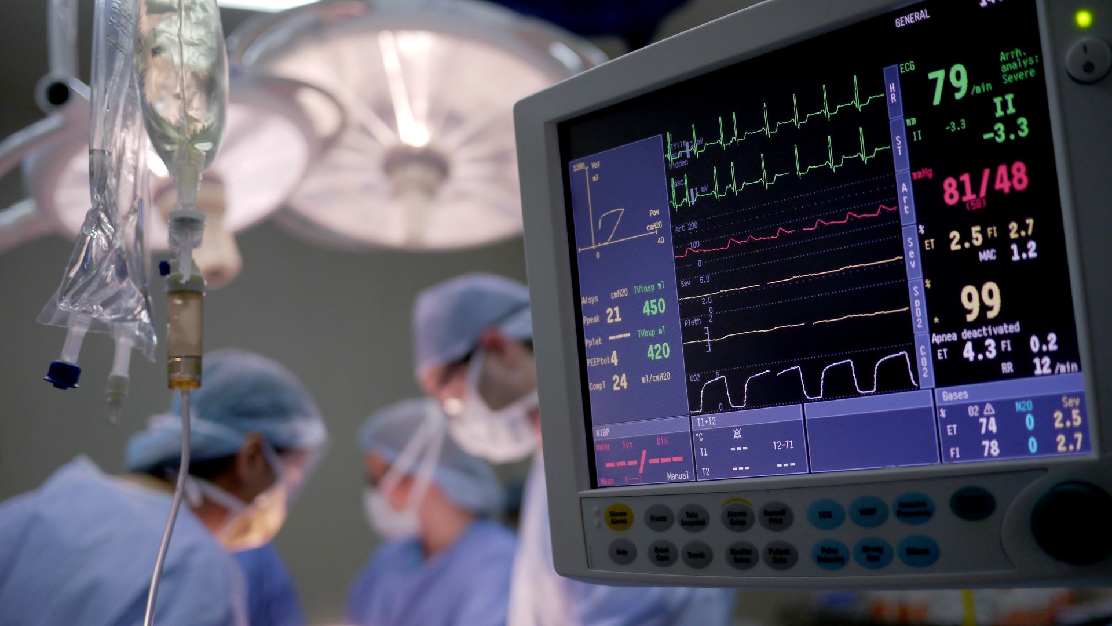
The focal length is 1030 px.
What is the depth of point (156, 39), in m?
0.528
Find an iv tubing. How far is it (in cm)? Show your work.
Position in the image: (172, 508)
Edge pixels: (148, 624), (188, 392)
Apparent span = √((188 − 148)² + (624 − 392)²) = 235 px
Actual span ≈ 12.1 cm
Depth = focal length × actual span / apparent span = 1030 × 12.1 / 235 = 53.0 cm
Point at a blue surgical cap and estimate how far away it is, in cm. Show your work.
Position in the image: (233, 412)
Edge pixels: (128, 443), (308, 392)
Apparent span = √((308 − 128)² + (443 − 392)²) = 187 px
Actual span ≈ 24.4 cm
Depth = focal length × actual span / apparent span = 1030 × 24.4 / 187 = 134.4 cm
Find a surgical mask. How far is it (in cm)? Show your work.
Position in the image: (399, 469)
Edge pixels: (381, 535), (439, 412)
Apparent span = √((439 − 381)² + (535 − 412)²) = 136 px
Actual span ≈ 19.4 cm
Depth = focal length × actual span / apparent span = 1030 × 19.4 / 136 = 146.9 cm
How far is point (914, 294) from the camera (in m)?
0.425
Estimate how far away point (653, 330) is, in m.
0.486
